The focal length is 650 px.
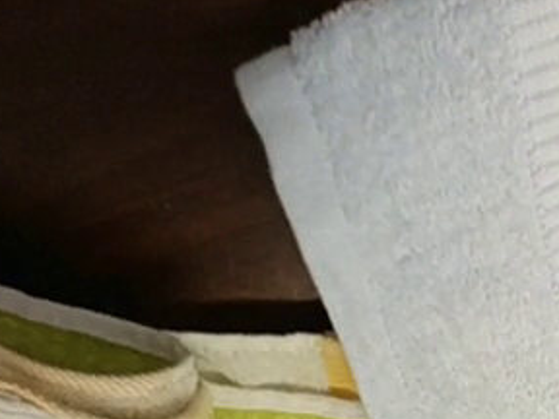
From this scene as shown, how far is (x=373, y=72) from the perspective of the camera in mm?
145

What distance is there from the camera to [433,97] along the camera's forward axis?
147mm

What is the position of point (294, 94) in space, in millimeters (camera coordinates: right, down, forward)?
(3, -26, 145)

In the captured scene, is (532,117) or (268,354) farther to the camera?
(268,354)

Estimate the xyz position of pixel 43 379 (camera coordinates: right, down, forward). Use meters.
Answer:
(-0.053, 0.037, 0.136)

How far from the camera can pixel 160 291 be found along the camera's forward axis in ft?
0.583

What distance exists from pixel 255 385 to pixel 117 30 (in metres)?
0.103

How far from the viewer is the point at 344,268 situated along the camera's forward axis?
0.161 meters

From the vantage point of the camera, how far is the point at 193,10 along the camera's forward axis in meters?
0.149

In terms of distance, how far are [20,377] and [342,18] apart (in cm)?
10.8

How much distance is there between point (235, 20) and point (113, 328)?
0.284 ft

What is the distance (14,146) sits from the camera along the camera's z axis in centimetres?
16.4

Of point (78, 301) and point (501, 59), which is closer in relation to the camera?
point (501, 59)

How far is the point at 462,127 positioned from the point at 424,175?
0.60 inches

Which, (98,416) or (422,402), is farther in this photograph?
(422,402)

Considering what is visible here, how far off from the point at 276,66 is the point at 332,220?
0.039 metres

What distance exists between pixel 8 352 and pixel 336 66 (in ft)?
0.321

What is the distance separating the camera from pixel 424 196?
0.520ft

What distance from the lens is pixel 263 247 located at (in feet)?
0.561

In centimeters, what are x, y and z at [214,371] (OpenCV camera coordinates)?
(-1.9, 4.6, 18.2)

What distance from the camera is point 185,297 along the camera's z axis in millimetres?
178
